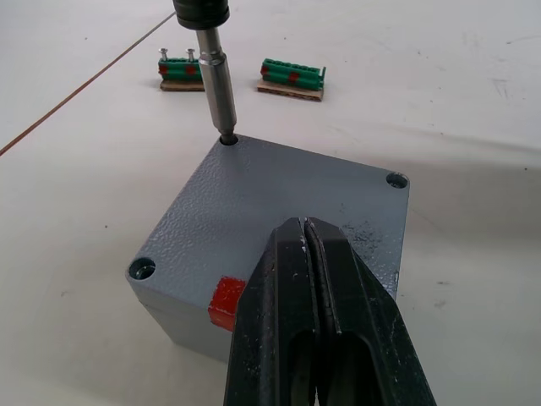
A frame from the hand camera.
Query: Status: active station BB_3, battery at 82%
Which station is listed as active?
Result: The active station is BB_3.
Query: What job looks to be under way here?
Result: A screw at the corner of a grey box seems to be getting driven in or taken out.
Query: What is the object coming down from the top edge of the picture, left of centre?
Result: A screwdriver bit in a dark holder
Query: 1 in — is the surface at (243,326) closer than that to the camera? (Y/N)
Result: N
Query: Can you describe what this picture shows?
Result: A grey box with holes at its corners sits on a pale surface, with a driver tool at one corner, dark gripper fingers in front, and two small green and red holders behind it.
